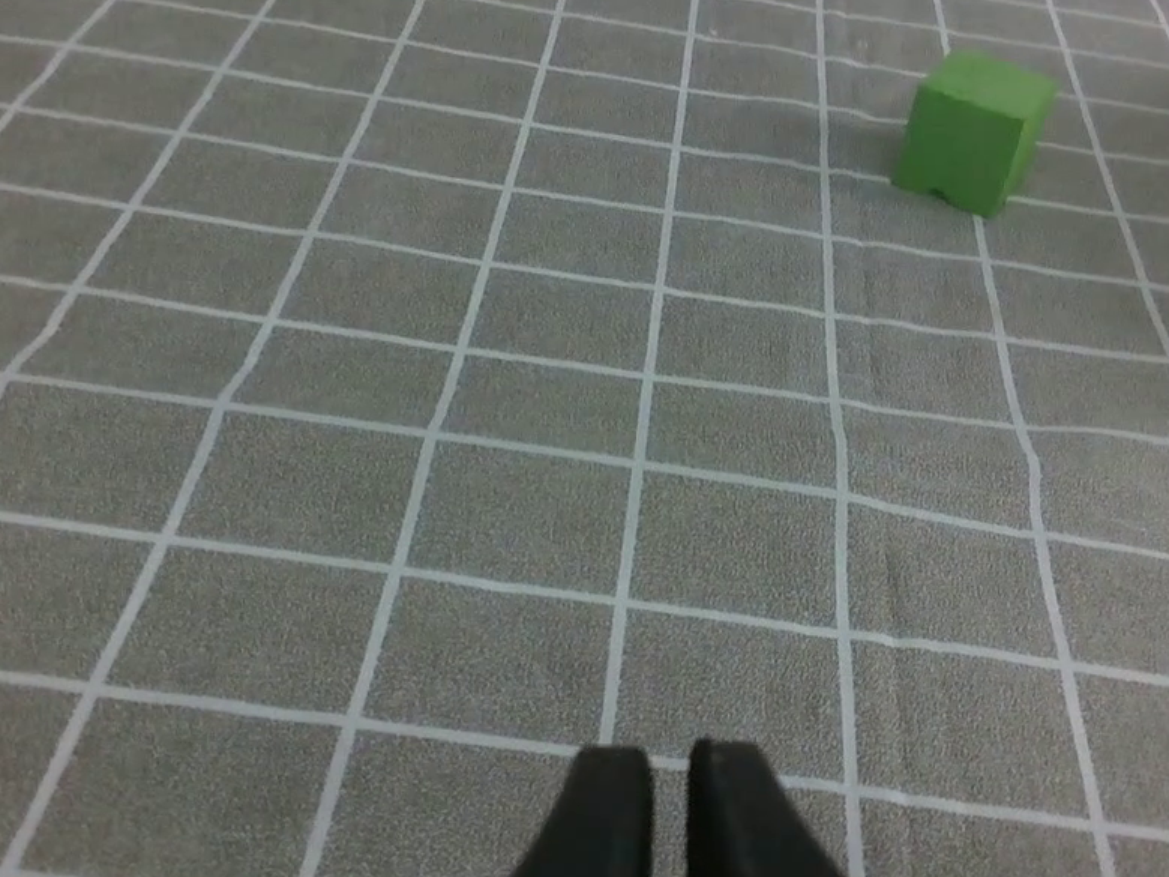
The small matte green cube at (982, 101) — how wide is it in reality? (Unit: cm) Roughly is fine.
I'd estimate 4 cm.

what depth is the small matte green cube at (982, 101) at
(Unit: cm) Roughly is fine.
Looks like 41 cm.

